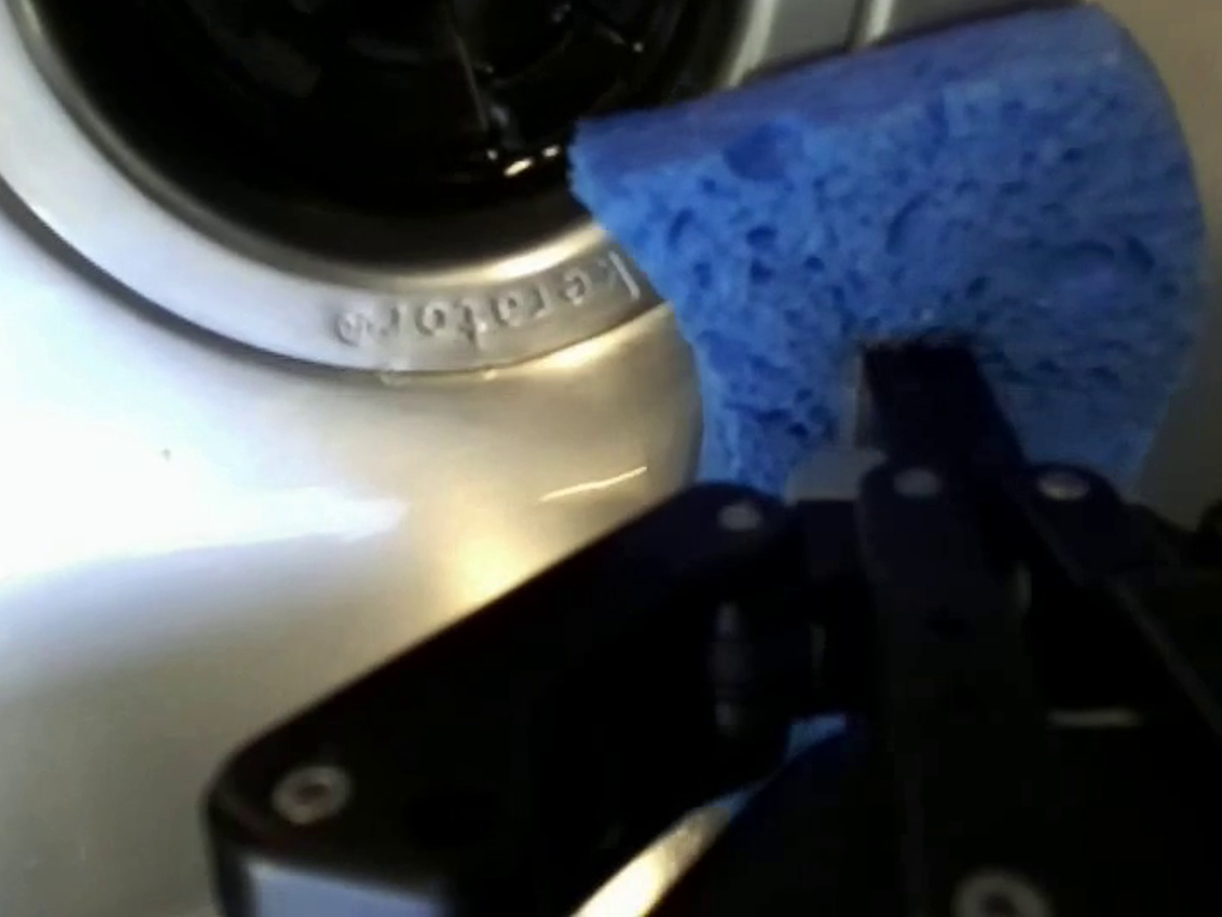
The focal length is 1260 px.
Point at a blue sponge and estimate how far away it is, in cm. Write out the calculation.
Pixel: (929, 193)
Edge pixels: (692, 346), (1201, 215)
Span in pixels = √((1201 − 692)² + (346 − 215)²) = 526 px
Actual span ≈ 6.4 cm
Distance = focal length × actual span ÷ span in pixels = 1260 × 6.4 ÷ 526 = 15.3 cm
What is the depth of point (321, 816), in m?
0.083
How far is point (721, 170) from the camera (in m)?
0.149
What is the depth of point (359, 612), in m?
0.186
